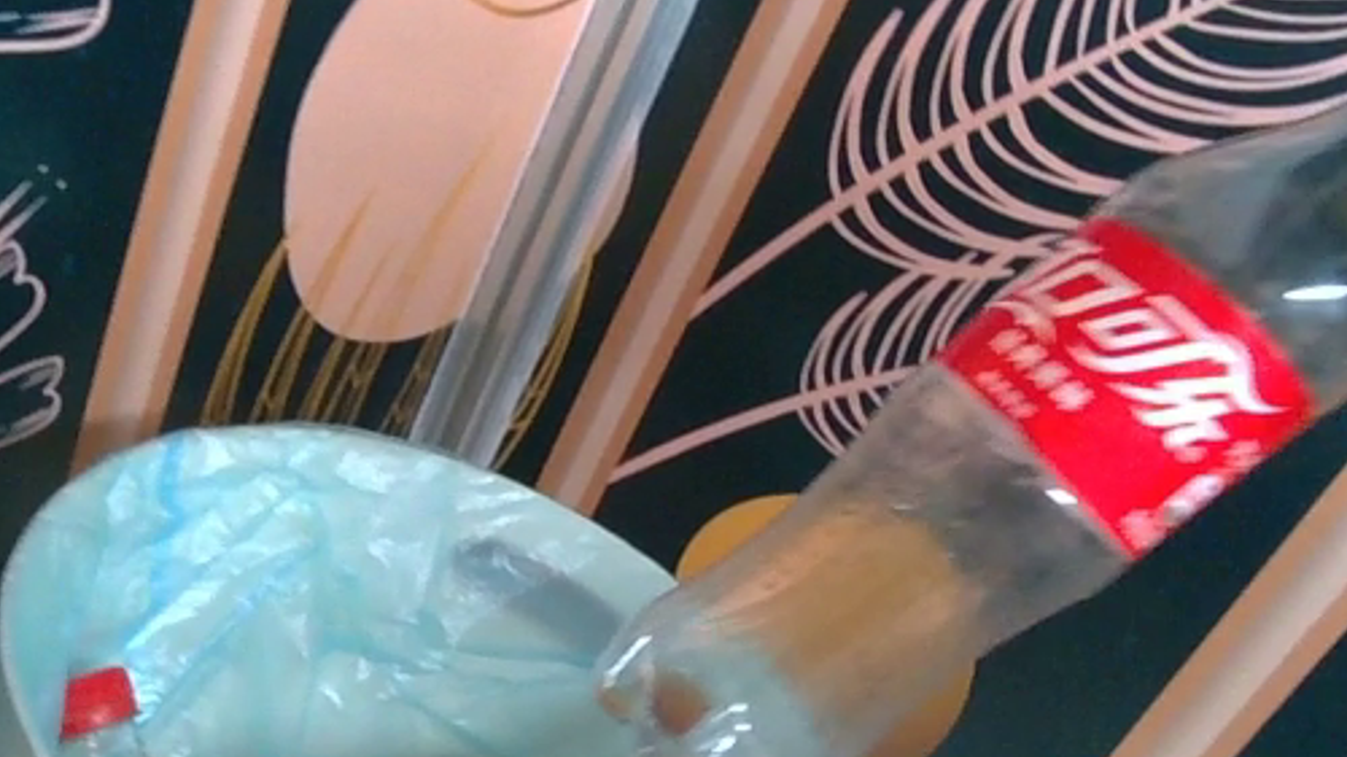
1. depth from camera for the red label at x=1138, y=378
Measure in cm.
Close to 21.1 cm.
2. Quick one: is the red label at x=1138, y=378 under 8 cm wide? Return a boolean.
true
